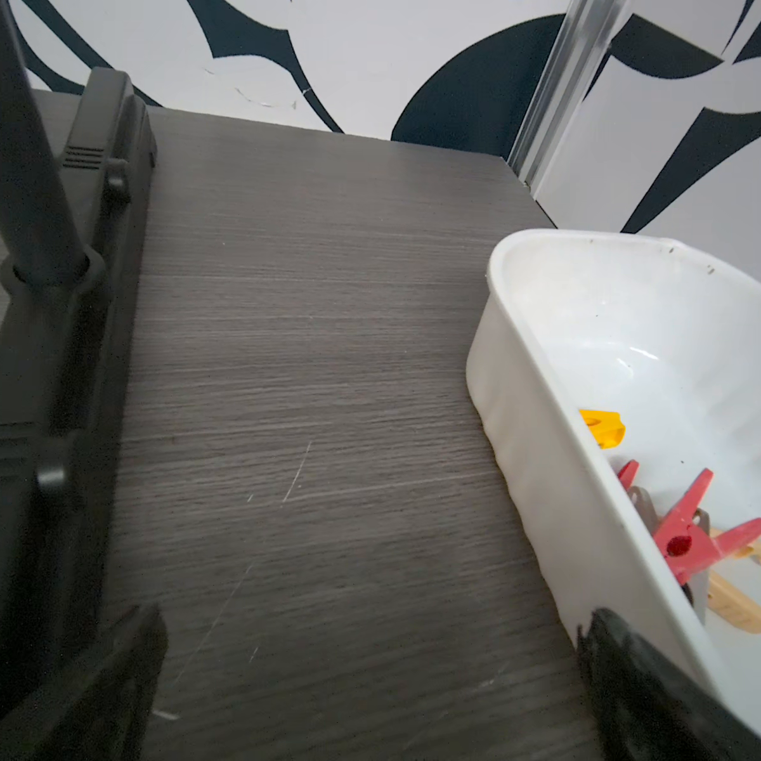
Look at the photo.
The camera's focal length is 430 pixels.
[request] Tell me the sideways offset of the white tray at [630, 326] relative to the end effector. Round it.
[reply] Right by 5 in.
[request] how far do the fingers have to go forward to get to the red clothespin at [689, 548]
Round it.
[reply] 2 in.
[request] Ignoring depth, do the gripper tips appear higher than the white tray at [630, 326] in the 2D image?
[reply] No.
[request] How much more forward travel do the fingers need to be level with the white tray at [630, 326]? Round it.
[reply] 7 in.
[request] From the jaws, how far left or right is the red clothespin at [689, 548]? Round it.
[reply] Right by 5 in.
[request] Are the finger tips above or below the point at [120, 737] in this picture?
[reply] Above.
